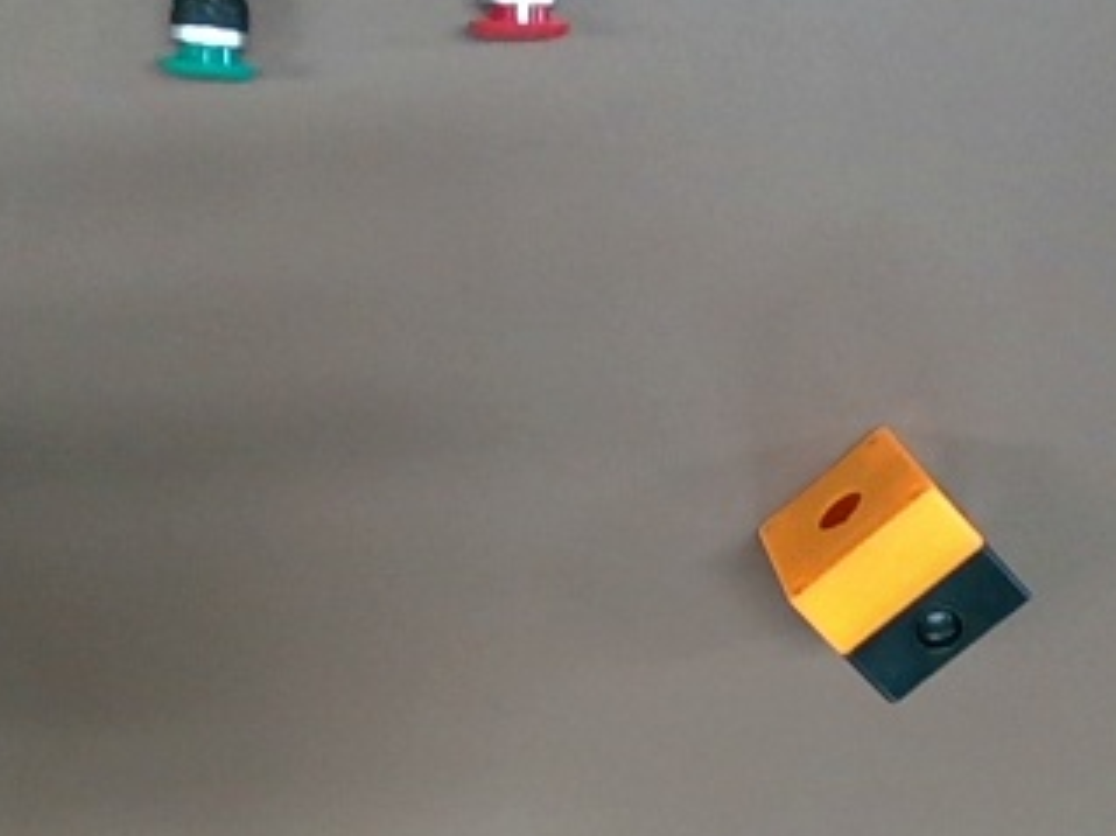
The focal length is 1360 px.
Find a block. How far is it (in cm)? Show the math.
Position in the image: (883, 564)
Edges: (816, 483), (958, 656)
Span in the image = sqrt((958 - 816)^2 + (656 - 483)^2) = 224 px
True span ≈ 9.2 cm
Depth = focal length * true span / span in the image = 1360 * 9.2 / 224 = 55.9 cm
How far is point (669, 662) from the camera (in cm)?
62.1
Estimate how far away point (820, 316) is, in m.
0.566
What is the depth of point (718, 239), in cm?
55.5
